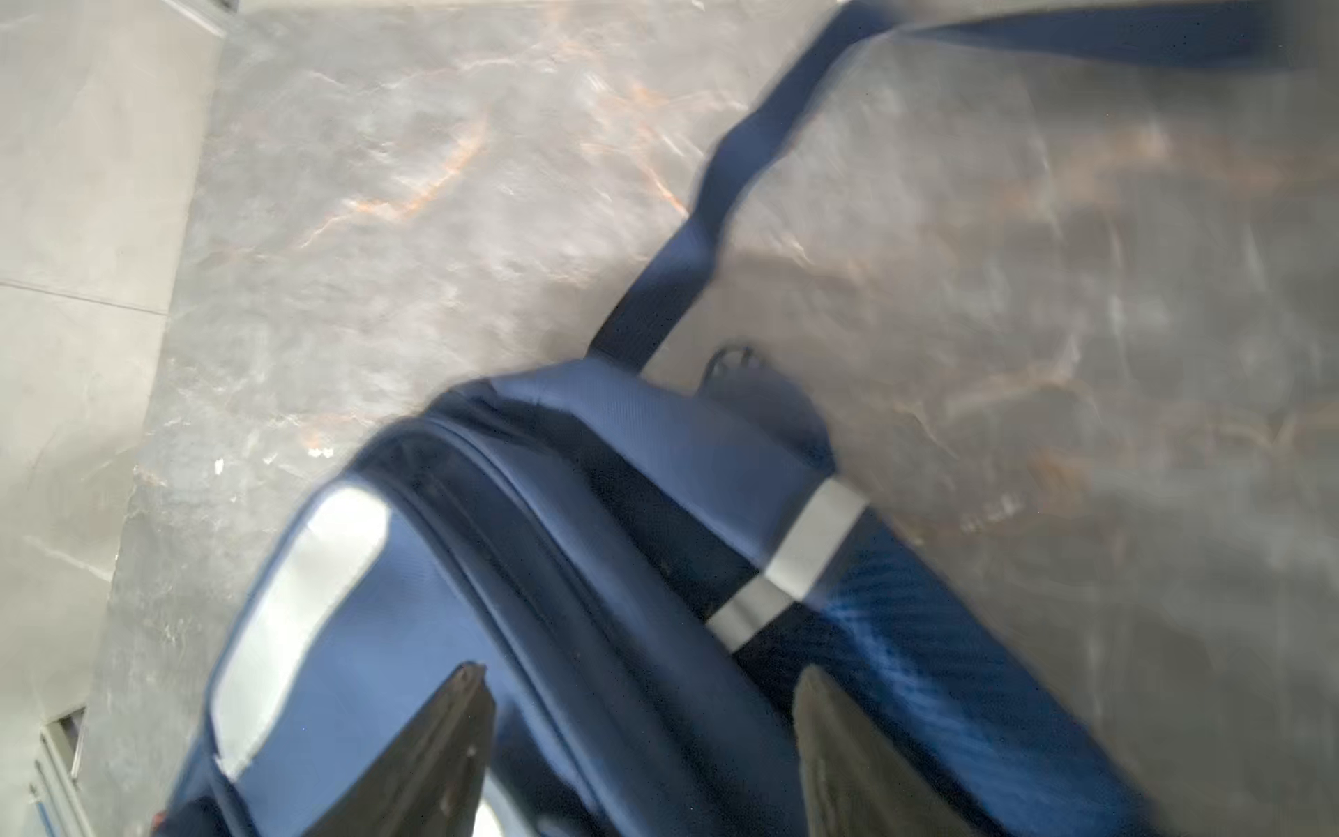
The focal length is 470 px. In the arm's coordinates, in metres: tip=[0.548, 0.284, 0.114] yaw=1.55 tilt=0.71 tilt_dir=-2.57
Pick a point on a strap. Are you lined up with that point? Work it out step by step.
Strap: pixel (1197, 33)
Going straight down, the gripper lands at: (749, 580)
Offset right in the image: about 0.136 m
Offset up in the image: about 0.155 m
Image right, in the arm's axes = (cos(yaw), sin(yaw)) = (cos(1.55), sin(1.55)) = (0.021, 1.000)
Image up, in the arm's axes = (-sin(yaw), cos(yaw)) = (-1.000, 0.021)
Move = offset right * image right + offset up * image up = 0.136 * (0.021, 1.000) + 0.155 * (-1.000, 0.021) = (-0.152, 0.139) m
Target = tip + move = (0.548, 0.284) + (-0.152, 0.139) = (0.396, 0.423) m
Distance to move = sqrt((-0.152)^2 + 0.139^2) = 0.206 m
Lined up (within 0.02 m)? 0.206 >= 0.02, so no
